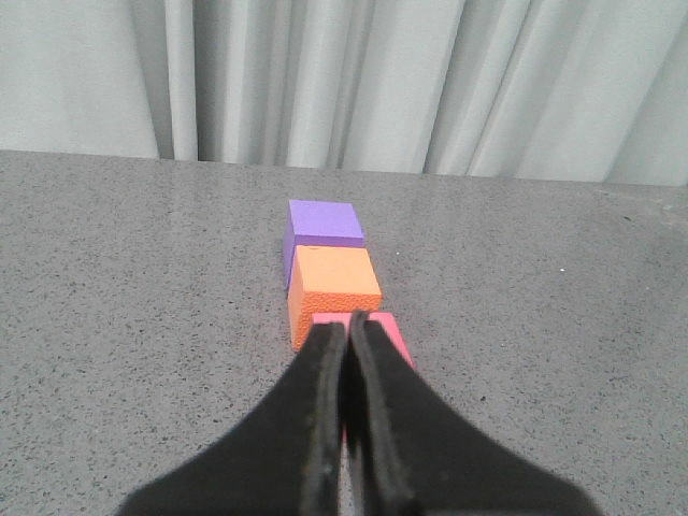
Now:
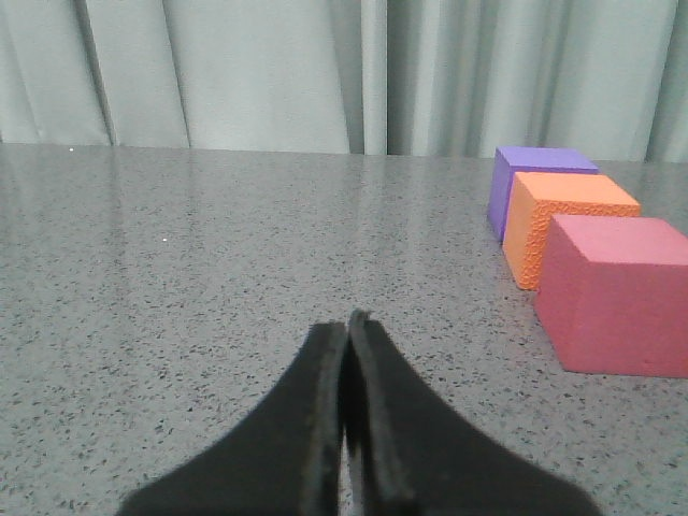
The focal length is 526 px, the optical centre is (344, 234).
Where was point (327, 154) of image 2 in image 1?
[133, 158]
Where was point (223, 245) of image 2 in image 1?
[15, 314]
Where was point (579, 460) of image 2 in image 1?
out of view
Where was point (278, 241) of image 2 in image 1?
[76, 303]
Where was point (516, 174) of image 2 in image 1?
[297, 248]
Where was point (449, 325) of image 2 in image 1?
[230, 404]
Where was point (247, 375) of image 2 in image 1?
[44, 491]
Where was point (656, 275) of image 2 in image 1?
hidden
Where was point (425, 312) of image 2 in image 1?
[211, 390]
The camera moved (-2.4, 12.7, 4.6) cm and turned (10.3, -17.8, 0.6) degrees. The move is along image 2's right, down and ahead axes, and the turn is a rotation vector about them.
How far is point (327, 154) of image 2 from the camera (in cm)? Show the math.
Match in image 1: (133, 158)
Lens distortion: small
Without the rotation = (133, 158) rotated by (-10.3, 17.8, -0.6) degrees = (308, 257)
Shift in y = 257 - 154 = 103 px
Pixels from centre = 257 - 234 = 23 px
Depth = (focal length * move down - pixels from centre * move ahead) / shift = (526 * 12.7 - 23 * 4.6) / 103 = (6680.2 - 105.8) / 103 = 6574.4 / 103 = 63.8 cm
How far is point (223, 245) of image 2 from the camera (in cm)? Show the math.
Match in image 1: (15, 314)
Lens distortion: small
Without the rotation = (15, 314) rotated by (-10.3, 17.8, -0.6) degrees = (204, 400)
Shift in y = 400 - 245 = 155 px
Pixels from centre = 400 - 234 = 166 px
Depth = (focal length * move down - pixels from centre * move ahead) / shift = (526 * 12.7 - 166 * 4.6) / 155 = (6680.2 - 763.6) / 155 = 5916.6 / 155 = 38.2 cm
